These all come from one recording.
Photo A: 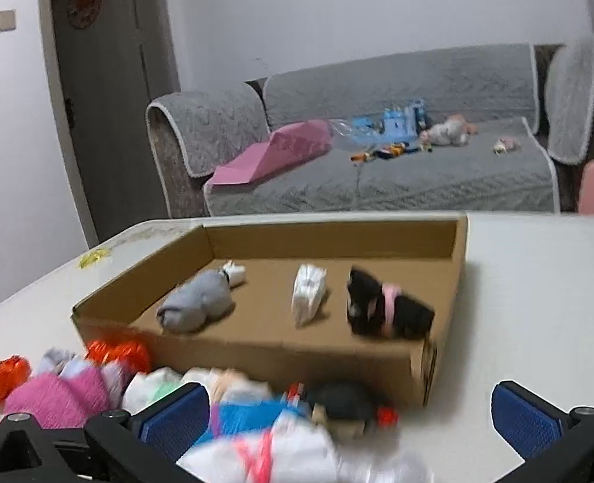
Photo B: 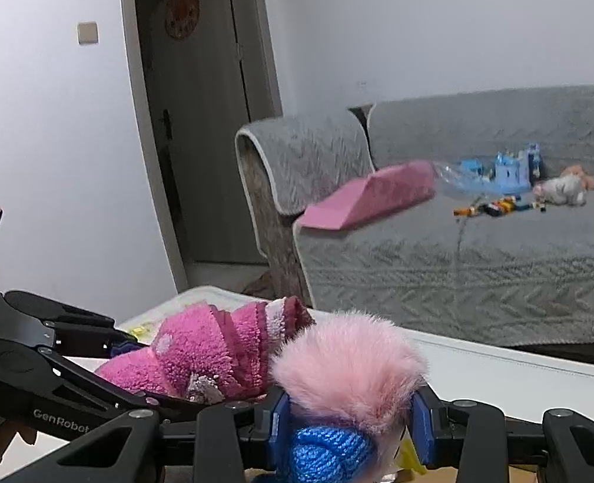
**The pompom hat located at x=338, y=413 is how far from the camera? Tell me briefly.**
4.5 inches from the camera.

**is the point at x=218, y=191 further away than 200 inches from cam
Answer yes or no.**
No.

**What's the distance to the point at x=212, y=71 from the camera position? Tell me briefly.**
88.1 inches, roughly.

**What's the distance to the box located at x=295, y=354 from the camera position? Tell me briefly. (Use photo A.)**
I'd say 9.9 inches.

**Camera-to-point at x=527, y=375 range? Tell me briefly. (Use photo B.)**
It's roughly 13.9 inches from the lens.

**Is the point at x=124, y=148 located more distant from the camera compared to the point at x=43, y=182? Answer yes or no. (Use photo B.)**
Yes.

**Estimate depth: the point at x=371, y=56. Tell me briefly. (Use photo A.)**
Maybe 68.0 inches.

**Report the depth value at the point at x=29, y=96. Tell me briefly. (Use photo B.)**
About 50.2 inches.

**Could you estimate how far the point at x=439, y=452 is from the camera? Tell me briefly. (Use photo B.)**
Somewhere near 3.4 inches.

